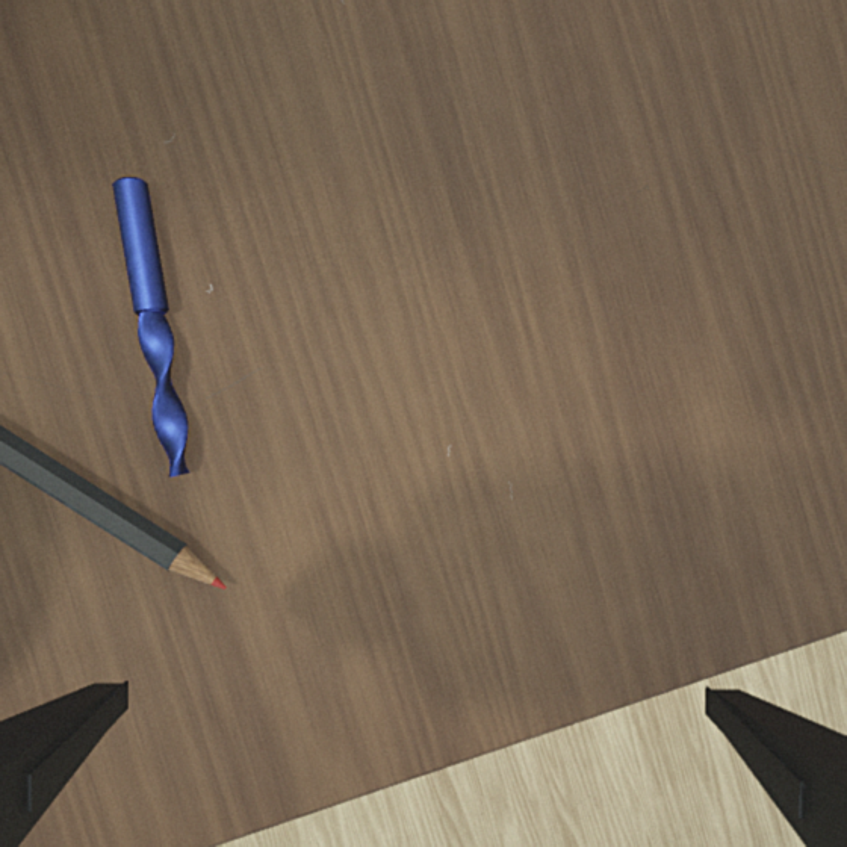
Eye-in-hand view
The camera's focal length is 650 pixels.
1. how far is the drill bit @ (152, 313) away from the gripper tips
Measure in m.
Approximately 0.113m.
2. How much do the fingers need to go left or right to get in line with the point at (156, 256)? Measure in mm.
Approximately 67mm left.
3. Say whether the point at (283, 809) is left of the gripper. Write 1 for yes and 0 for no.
1
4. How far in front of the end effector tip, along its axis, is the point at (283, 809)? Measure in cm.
About 5.4cm, forward only.
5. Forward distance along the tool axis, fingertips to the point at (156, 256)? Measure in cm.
Around 4.9cm to go.
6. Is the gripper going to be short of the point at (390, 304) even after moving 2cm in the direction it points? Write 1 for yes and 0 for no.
1
